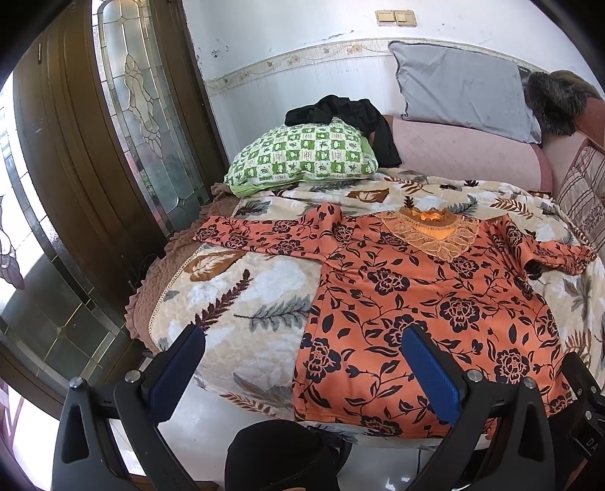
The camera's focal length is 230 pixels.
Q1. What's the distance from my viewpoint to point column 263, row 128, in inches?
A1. It's about 44.7 in away.

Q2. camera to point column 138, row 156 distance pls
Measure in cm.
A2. It's about 75.6 cm away.

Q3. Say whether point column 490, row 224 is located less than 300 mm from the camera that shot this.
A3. No

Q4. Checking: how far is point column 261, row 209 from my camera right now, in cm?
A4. The camera is 72.3 cm from point column 261, row 209.

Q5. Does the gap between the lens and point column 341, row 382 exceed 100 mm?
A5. Yes

